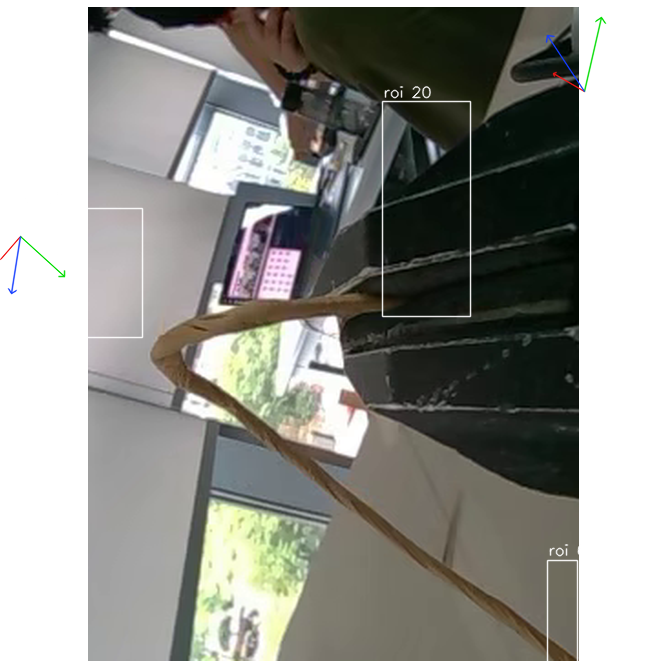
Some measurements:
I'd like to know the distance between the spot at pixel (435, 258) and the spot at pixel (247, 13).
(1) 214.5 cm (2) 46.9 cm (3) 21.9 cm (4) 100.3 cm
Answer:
(4) 100.3 cm
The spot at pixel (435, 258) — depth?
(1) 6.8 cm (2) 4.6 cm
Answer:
(1) 6.8 cm
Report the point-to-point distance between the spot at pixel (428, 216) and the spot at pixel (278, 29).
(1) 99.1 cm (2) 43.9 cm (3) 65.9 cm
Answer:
(1) 99.1 cm
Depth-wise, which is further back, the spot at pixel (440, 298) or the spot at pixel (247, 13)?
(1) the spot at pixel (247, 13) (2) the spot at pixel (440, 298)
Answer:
(1) the spot at pixel (247, 13)
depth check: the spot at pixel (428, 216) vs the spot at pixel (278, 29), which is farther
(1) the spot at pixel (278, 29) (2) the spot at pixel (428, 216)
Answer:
(1) the spot at pixel (278, 29)
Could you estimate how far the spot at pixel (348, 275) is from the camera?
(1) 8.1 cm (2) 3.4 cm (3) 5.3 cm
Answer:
(1) 8.1 cm
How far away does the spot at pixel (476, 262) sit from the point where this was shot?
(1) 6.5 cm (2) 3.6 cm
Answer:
(1) 6.5 cm
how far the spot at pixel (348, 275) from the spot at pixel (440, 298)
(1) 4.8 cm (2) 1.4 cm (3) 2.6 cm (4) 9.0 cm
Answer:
(2) 1.4 cm
